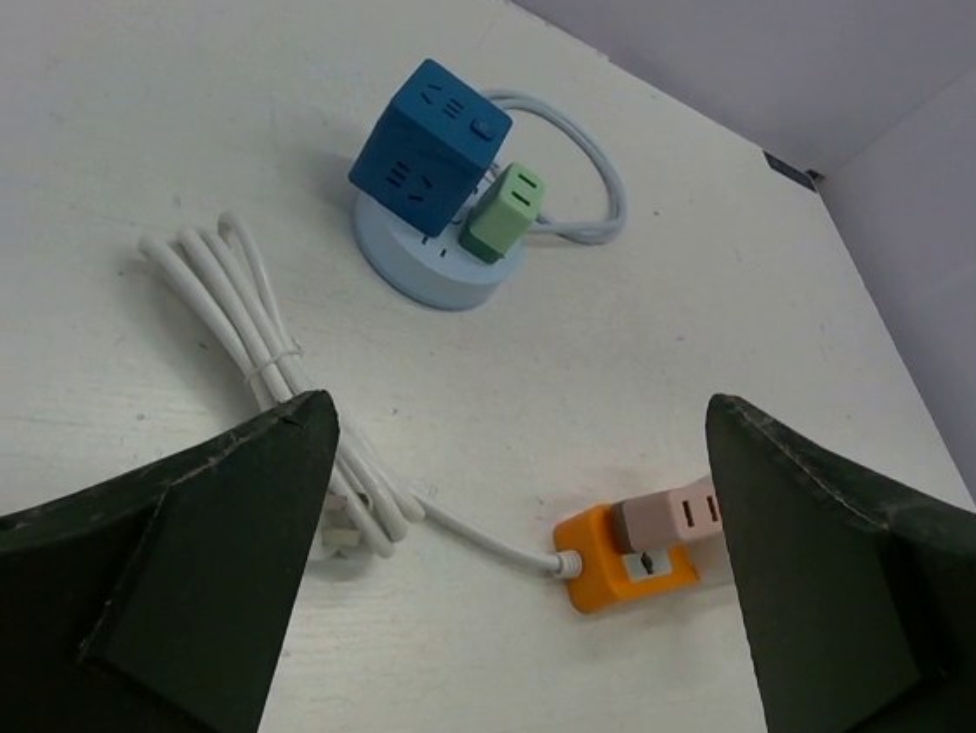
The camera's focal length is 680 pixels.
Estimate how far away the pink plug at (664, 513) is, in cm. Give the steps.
Physical size ≈ 2.4 cm
Opposite edges: (658, 493), (673, 544)
Apparent size = √((673 - 658)² + (544 - 493)²) = 53 px
Distance from the camera = focal length · physical size / apparent size = 680 · 2.4 / 53 = 30.8 cm
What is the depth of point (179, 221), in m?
0.33
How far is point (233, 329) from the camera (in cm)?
28.9
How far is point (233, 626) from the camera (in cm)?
10.4
